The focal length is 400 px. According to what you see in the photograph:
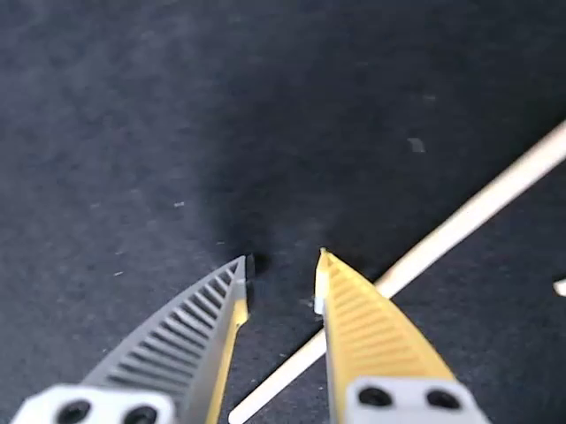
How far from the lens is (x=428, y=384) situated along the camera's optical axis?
0.245ft

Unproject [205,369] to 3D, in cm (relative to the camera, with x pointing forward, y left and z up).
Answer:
(8.6, 1.4, -3.5)

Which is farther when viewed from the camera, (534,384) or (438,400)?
(534,384)

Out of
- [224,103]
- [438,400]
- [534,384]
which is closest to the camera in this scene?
[438,400]

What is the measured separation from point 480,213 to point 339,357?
2.18 inches

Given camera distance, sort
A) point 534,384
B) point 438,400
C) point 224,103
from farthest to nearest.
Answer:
point 534,384
point 224,103
point 438,400

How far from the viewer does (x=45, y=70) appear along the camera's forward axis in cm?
9.2

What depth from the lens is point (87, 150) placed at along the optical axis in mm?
100

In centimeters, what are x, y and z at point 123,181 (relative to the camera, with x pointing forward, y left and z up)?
(10.4, 3.9, 0.7)

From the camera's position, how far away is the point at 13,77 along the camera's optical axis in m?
0.093

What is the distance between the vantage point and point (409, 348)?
0.285 ft

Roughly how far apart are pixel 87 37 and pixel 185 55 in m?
0.022

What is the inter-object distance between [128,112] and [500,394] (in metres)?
0.151

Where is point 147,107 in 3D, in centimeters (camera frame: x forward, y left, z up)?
(9.6, 3.0, 2.4)

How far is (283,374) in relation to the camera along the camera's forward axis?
0.443ft

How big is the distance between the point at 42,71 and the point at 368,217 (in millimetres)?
87

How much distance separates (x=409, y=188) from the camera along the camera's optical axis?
4.17 inches

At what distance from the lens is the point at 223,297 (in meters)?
0.107

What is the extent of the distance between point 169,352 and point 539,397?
0.134 meters

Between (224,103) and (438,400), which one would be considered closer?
(438,400)

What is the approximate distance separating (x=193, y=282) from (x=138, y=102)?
0.053 meters

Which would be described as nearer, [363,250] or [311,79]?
[311,79]

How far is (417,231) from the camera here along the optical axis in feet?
0.367
